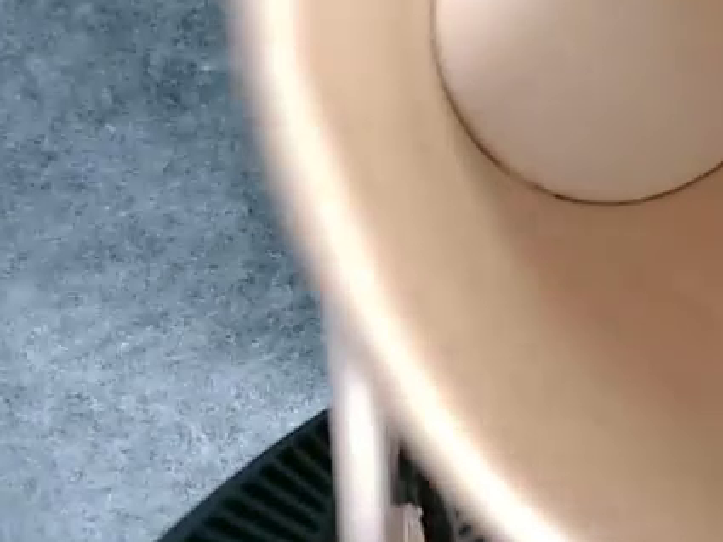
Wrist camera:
Depth estimate for the point at (303, 259), please. Report lengths in centimetres.
=> The camera sees the point at (303, 259) at a depth of 21.8 cm.
I'd like the distance from the camera to the point at (147, 327). Report lengths in centimetres.
=> Measured from the camera, the point at (147, 327) is 22.7 cm away.
What's the depth of the point at (72, 92) in this frame? Report lengths in centimetres.
=> The point at (72, 92) sits 21.6 cm from the camera.
Estimate the camera's range to the point at (130, 333). Report lengths in centimetres.
=> Seen from the camera, the point at (130, 333) lies at a depth of 22.8 cm.
distance from camera to the point at (65, 310)? Report lengths in centimetres.
=> Seen from the camera, the point at (65, 310) lies at a depth of 22.9 cm.
Please determine how far apart the point at (213, 170) and the point at (193, 320) are. Report lengths in centimetres.
=> In the real scene, the point at (213, 170) and the point at (193, 320) are separated by 4.3 cm, point to point.
Can you estimate how far the point at (303, 259) is from the point at (65, 310)? Report lengths in centimetres.
=> The distance from the point at (65, 310) to the point at (303, 259) is 7.0 cm.
How far does the camera sit from the point at (213, 170)? Report lengths in centimetres.
=> Seen from the camera, the point at (213, 170) lies at a depth of 21.6 cm.
